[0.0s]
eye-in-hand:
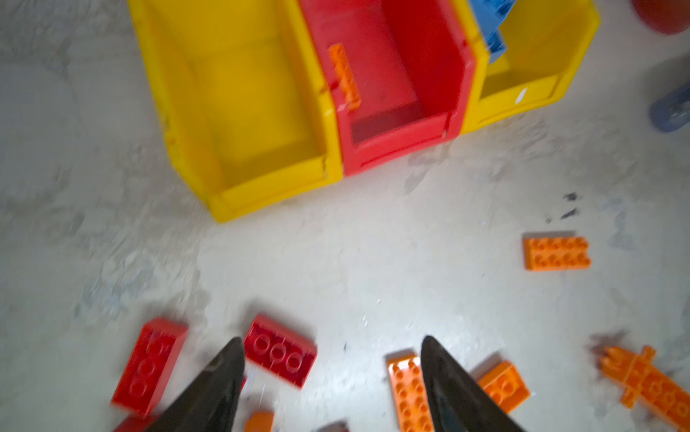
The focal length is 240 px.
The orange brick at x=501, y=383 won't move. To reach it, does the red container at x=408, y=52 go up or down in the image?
down

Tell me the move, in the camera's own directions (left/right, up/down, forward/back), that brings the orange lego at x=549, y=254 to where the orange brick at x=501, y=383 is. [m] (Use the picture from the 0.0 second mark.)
left by 0.064 m, down by 0.113 m, back by 0.019 m

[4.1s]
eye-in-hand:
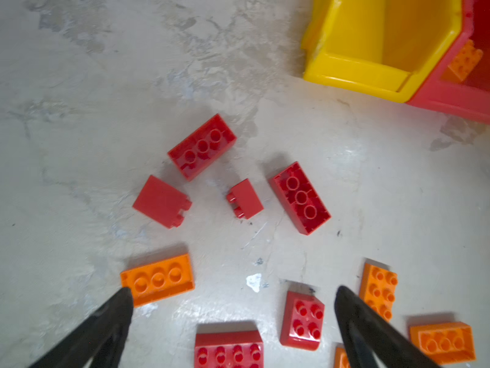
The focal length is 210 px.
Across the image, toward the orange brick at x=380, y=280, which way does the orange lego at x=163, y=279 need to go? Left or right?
right

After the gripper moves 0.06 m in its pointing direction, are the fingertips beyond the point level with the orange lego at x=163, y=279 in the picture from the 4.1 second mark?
no

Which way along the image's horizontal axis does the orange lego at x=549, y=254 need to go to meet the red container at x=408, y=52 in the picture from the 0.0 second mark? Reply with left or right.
left

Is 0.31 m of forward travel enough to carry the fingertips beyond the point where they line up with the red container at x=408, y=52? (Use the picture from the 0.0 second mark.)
yes

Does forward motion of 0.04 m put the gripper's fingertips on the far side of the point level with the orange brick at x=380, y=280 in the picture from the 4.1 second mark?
no

